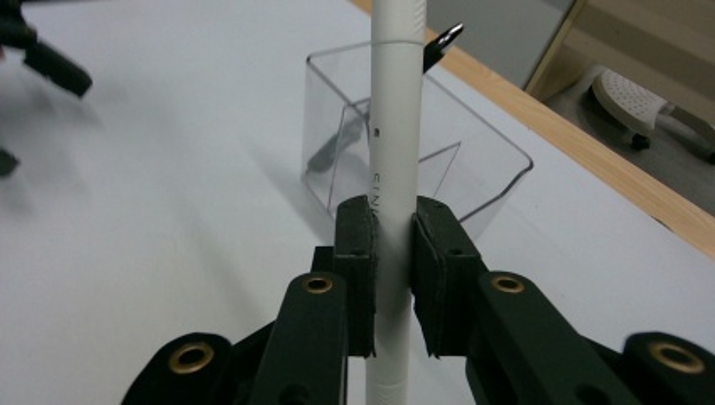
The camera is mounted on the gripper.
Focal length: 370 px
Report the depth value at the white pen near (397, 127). Roughly 8.2 cm
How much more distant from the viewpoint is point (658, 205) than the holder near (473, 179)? Roughly 15.5 cm
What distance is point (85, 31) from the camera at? Roughly 37.0 cm
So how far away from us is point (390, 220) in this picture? Roughly 9.1 cm
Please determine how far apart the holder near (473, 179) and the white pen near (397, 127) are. Roughly 14.7 cm
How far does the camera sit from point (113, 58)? Roughly 34.9 cm
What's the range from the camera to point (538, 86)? Roughly 146.6 cm
